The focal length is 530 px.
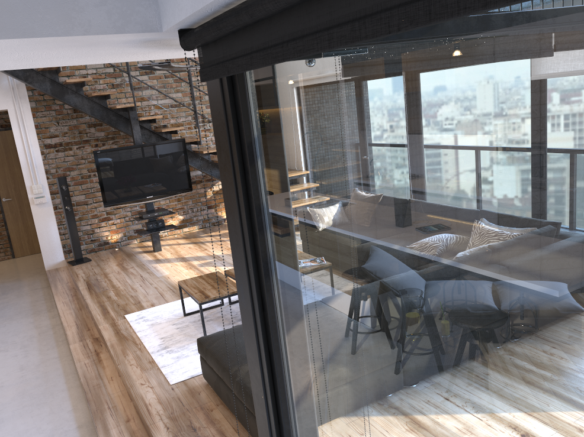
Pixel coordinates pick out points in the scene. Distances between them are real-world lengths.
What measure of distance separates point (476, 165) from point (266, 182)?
2.19ft

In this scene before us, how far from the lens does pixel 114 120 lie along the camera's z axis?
719cm

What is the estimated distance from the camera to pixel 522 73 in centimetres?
61

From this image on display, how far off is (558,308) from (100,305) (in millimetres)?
5462

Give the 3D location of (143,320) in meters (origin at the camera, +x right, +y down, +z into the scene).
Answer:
(-1.40, 0.96, 4.93)

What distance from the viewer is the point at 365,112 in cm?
88

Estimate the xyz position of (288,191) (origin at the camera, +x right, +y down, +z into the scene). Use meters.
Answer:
(-0.01, -0.06, 1.19)

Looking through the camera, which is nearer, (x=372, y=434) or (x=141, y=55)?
(x=372, y=434)

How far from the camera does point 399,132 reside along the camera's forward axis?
0.82 meters

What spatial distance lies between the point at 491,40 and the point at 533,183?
180 millimetres

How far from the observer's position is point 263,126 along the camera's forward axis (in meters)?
1.24

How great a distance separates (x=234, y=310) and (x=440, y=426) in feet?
13.6

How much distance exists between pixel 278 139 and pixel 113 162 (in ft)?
19.9

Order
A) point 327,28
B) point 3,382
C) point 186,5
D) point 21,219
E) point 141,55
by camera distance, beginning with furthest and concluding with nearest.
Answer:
point 21,219 > point 3,382 > point 141,55 > point 186,5 > point 327,28

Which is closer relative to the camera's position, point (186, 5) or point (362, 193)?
point (362, 193)

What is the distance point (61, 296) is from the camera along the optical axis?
626cm

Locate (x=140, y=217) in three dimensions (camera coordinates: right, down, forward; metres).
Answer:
(-2.05, -0.01, 7.09)

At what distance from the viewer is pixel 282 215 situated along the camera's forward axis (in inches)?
49.1

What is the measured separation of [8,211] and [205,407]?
6850mm

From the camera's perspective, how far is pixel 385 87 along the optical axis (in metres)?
0.83

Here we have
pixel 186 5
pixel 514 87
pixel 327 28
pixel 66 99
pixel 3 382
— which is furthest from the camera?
pixel 66 99

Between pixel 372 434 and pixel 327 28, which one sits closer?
pixel 327 28

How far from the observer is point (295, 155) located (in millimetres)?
1133
